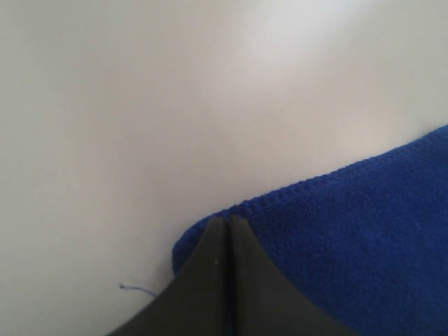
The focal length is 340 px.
Operator: Relative to the gripper, is the blue towel located at [355, 234] on the left?
Robot: no
Operator: tcp to the blue towel located at [355, 234] along the approach axis, how far
Measure in meters.
Robot: 0.018
